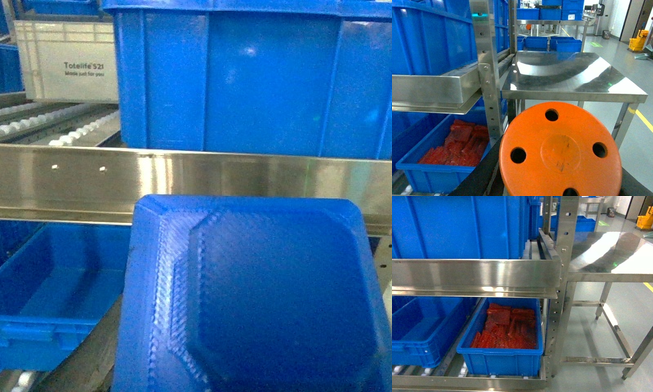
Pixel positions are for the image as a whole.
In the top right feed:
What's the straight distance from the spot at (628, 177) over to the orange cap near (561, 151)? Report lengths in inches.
1.2
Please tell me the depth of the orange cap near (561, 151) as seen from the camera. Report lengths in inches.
2.6
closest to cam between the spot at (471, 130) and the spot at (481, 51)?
spot at (481, 51)
